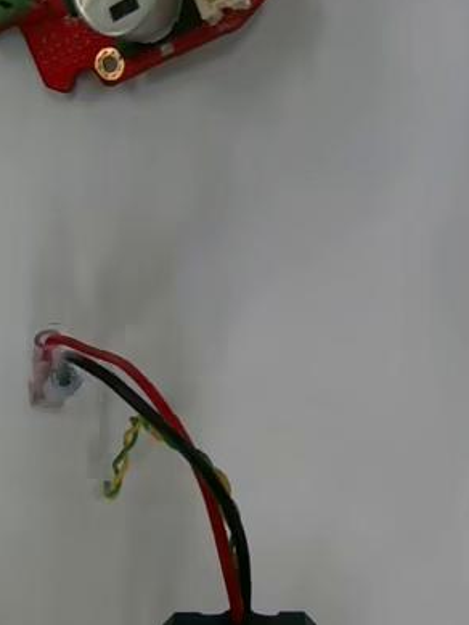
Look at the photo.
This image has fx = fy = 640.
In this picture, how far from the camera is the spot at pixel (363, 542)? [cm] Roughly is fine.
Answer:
Looks like 15 centimeters.
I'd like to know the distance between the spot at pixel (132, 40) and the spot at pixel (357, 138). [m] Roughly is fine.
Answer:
That's roughly 0.05 meters.
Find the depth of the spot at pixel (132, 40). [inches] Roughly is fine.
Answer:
The camera is 5 inches from the spot at pixel (132, 40).
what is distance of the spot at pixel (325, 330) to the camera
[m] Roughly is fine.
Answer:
0.14 meters, roughly.
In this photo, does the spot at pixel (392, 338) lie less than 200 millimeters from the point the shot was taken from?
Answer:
Yes
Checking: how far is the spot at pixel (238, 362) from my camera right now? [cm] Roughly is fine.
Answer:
About 15 centimeters.
